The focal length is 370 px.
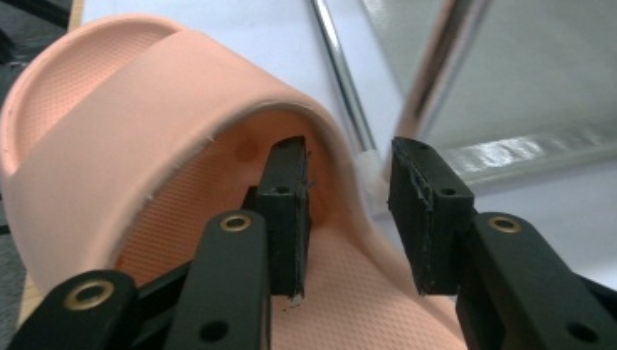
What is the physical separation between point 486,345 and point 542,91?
17.1cm

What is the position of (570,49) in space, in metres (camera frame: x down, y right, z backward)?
(-0.073, 0.153, -0.203)

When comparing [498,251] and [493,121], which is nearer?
[498,251]

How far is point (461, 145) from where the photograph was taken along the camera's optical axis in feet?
0.56

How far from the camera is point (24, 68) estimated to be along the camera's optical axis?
1.11 metres

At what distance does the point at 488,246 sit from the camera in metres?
0.07

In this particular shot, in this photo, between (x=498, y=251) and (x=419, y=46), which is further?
(x=419, y=46)

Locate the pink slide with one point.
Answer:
[163,140]

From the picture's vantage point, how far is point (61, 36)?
3.828ft

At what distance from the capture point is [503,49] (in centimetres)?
20.4

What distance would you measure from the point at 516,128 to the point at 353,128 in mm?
81

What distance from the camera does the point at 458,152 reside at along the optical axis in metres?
0.17

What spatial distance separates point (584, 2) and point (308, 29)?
0.18 m

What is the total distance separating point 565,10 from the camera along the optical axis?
0.723 feet

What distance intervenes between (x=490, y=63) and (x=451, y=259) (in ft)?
0.53

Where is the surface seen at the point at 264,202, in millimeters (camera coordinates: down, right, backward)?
(6, -9, -79)

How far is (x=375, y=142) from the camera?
0.577 ft

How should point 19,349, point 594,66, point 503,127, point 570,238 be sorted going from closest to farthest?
point 19,349 → point 570,238 → point 503,127 → point 594,66
